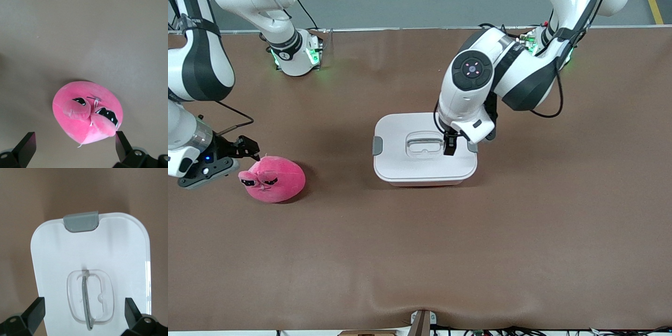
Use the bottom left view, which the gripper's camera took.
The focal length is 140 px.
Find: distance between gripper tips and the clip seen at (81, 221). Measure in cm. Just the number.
14.3

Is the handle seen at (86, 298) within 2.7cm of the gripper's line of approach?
Nope

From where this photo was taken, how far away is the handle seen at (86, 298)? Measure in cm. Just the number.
27.5

